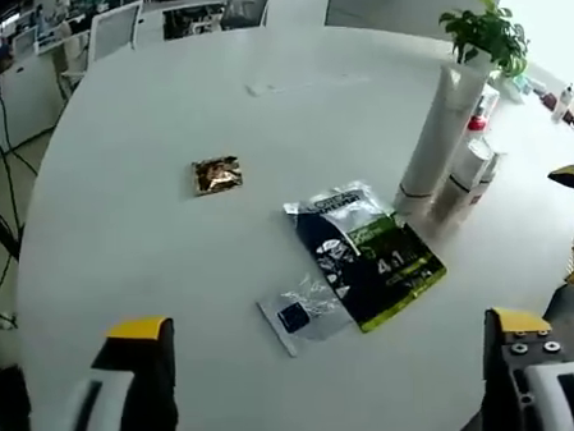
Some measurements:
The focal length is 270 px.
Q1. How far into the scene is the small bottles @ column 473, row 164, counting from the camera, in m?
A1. around 0.202m

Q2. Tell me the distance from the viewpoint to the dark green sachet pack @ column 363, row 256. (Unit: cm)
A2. around 25.9cm

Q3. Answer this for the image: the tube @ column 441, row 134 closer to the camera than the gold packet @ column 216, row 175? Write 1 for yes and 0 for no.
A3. 1

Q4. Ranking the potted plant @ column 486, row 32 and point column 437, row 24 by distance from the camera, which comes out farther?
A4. point column 437, row 24

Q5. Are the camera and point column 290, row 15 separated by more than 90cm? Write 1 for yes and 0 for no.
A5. 1

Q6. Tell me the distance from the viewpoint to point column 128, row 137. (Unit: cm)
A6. around 38.0cm

